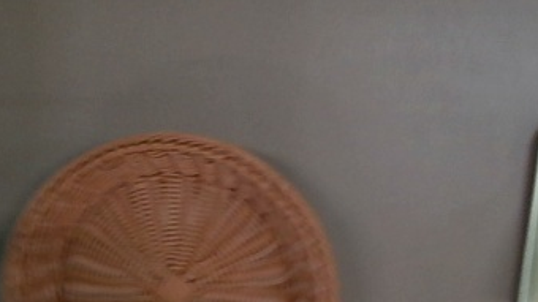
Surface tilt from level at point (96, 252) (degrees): 5
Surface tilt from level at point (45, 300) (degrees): 56
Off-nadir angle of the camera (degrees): 2
